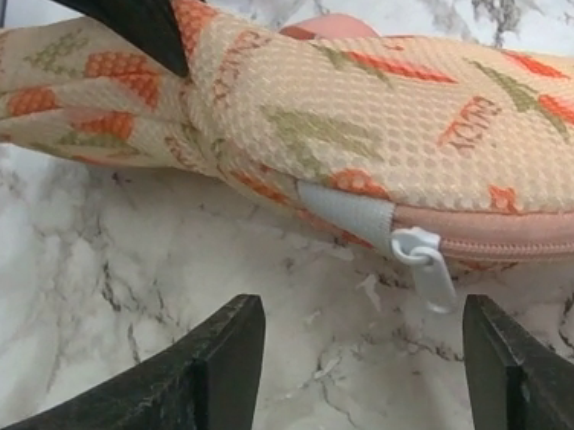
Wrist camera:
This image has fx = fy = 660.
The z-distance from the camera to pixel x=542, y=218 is 122 millimeters.
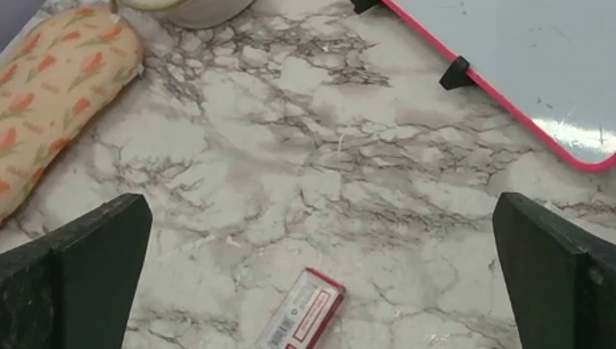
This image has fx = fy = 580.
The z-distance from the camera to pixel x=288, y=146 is 559 millimeters.
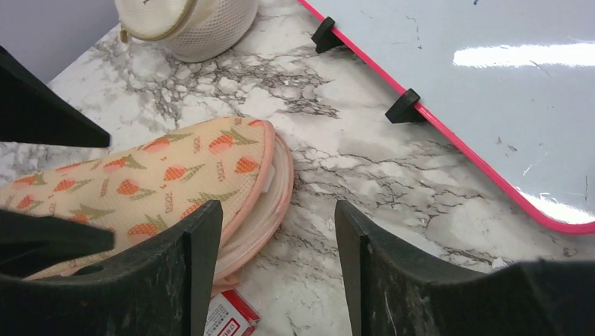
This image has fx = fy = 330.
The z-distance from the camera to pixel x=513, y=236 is 232 millimeters.
